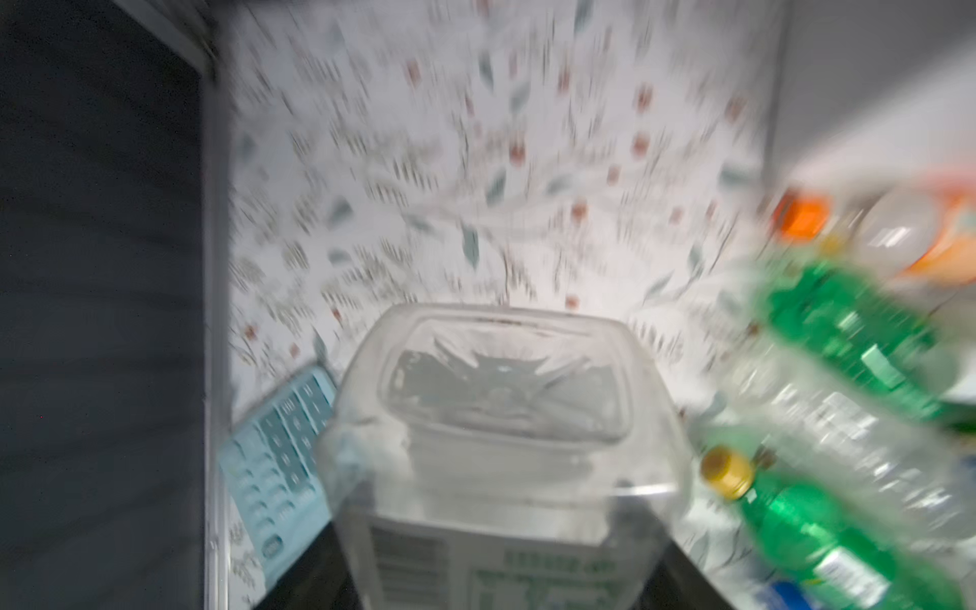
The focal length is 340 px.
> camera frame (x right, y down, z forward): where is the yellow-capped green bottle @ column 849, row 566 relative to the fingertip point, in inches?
(8.4, 3.7, 4.2)
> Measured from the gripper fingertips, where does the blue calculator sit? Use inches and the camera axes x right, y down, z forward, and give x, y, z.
(-7.3, 2.7, 7.6)
